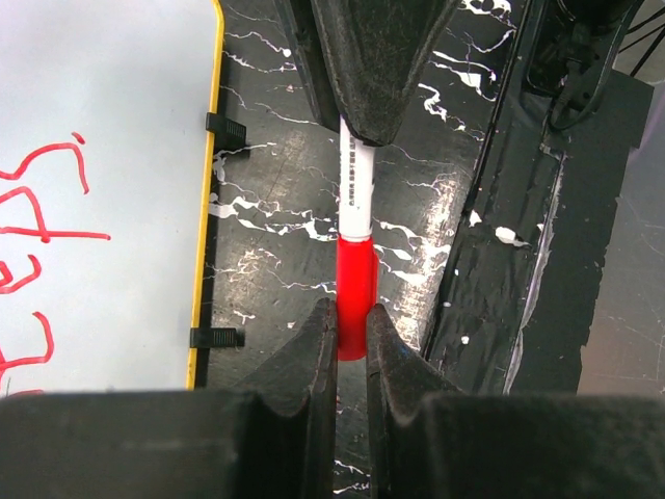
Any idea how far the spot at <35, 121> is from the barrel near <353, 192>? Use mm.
194 mm.

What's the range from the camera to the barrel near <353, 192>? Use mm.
124 mm.

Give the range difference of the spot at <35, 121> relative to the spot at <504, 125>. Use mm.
-138 mm.

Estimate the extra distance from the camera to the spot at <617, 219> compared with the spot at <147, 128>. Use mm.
76 mm.

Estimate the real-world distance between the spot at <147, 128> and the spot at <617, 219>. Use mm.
365 mm.

